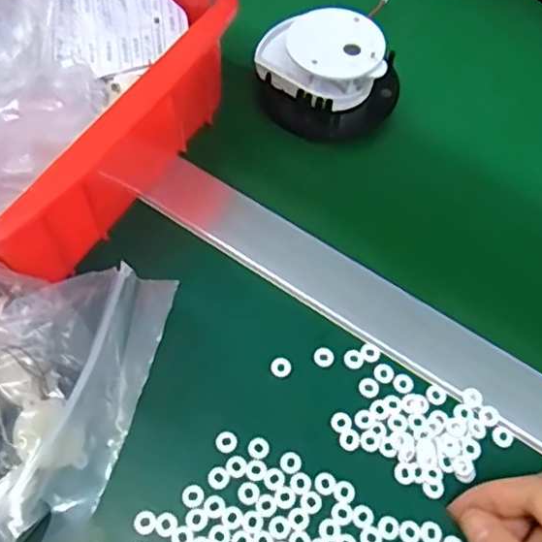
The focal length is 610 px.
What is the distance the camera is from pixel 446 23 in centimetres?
67.5

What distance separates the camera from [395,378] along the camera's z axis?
1.090 feet

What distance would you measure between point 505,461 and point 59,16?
14.23 inches

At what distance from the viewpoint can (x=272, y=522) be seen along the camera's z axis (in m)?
0.296

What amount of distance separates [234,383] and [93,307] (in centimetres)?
8.6

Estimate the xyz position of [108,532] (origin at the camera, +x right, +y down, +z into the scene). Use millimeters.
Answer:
(-78, 125, 291)

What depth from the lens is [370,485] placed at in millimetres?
306

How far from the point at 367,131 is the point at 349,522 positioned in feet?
0.842

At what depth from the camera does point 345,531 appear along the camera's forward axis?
0.969ft

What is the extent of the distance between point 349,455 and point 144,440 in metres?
0.105

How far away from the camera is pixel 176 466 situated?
306mm

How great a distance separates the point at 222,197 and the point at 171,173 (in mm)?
38

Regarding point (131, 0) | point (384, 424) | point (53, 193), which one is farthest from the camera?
point (131, 0)

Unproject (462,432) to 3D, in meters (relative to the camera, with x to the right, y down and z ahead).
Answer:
(0.102, 0.086, 0.319)

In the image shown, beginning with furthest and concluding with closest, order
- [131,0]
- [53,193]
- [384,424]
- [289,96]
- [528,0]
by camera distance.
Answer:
[528,0] > [289,96] > [131,0] > [384,424] > [53,193]

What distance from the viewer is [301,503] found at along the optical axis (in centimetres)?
30.1

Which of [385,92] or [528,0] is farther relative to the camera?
[528,0]

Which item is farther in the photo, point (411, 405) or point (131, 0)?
point (131, 0)

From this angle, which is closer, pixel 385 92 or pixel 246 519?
pixel 246 519

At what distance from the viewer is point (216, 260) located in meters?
0.362

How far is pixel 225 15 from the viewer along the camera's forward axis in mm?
347

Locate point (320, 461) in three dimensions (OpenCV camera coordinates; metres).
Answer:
(0.025, 0.098, 0.311)

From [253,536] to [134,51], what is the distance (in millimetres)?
282
